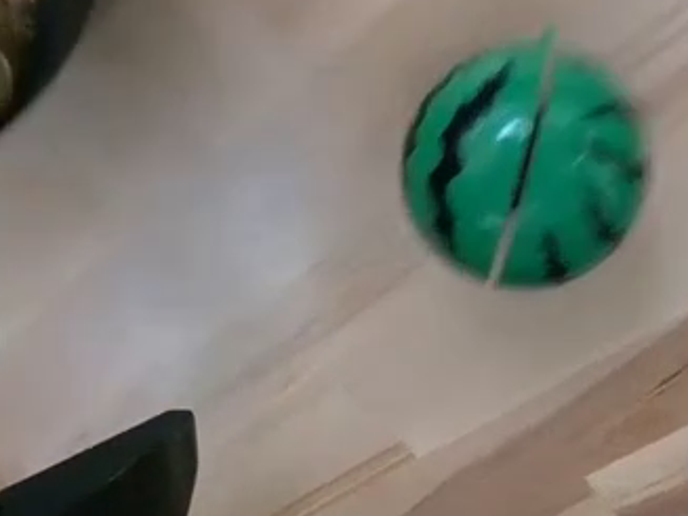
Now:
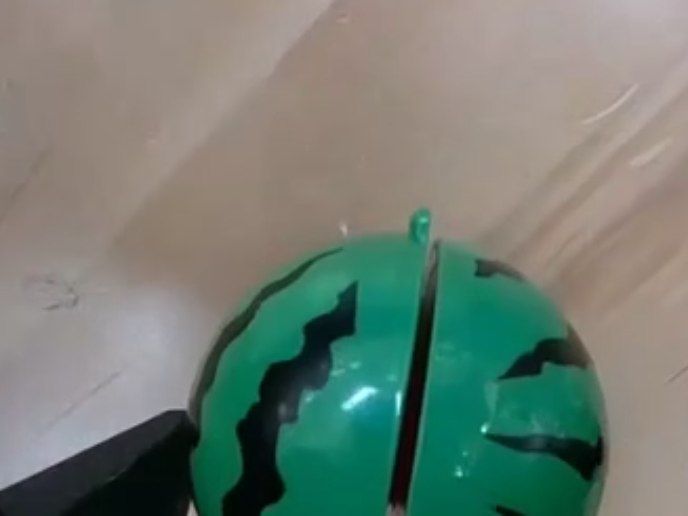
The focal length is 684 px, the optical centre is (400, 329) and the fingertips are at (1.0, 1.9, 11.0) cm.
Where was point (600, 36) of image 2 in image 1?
out of view
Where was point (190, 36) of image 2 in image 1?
out of view
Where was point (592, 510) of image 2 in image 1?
[634, 206]
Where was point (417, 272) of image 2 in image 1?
[545, 62]
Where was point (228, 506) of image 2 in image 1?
[431, 178]
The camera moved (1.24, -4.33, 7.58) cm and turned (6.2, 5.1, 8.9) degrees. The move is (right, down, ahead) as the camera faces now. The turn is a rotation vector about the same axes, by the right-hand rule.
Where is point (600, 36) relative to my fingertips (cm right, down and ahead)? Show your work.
Same point in image 1: out of view, so can't triangulate
Depth by eye ~ 11.5 cm
Right of the camera = (x - centre x) * depth / focal length = (600 - 400) * 11.5 / 684 = 3.4 cm
Down from the camera = (y - centre y) * depth / focal length = (36 - 329) * 11.5 / 684 = -4.9 cm
Offset = (right, down, depth) - fingertips = (3.4, -4.9, 11.5) - (1.0, 1.9, 11.0) = (2.4, -6.8, 0.5) cm
Between the fingers? no
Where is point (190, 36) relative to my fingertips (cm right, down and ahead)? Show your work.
Same point in image 1: out of view, so can't triangulate
Depth by eye ~ 10.8 cm
Right of the camera = (x - centre x) * depth / focal length = (190 - 400) * 10.8 / 684 = -3.3 cm
Down from the camera = (y - centre y) * depth / focal length = (36 - 329) * 10.8 / 684 = -4.6 cm
Offset = (right, down, depth) - fingertips = (-3.3, -4.6, 10.8) - (1.0, 1.9, 11.0) = (-4.3, -6.5, -0.2) cm
Between the fingers? no
